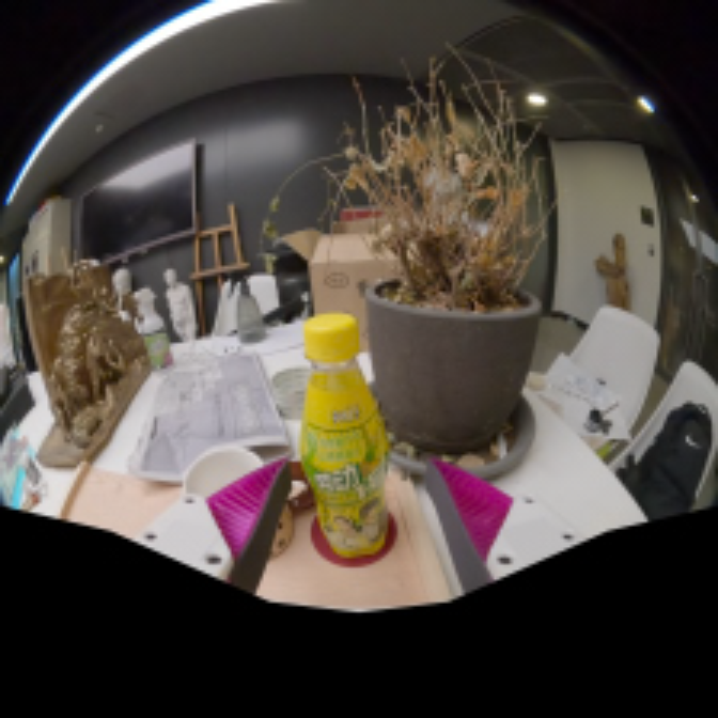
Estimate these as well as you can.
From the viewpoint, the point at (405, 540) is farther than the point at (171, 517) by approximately 0.165 m.
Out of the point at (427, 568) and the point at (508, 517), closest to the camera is the point at (508, 517).
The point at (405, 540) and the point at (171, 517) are 0.239 m apart.
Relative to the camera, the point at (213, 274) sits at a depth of 2.013 m.
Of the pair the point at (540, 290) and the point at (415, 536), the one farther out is the point at (540, 290).
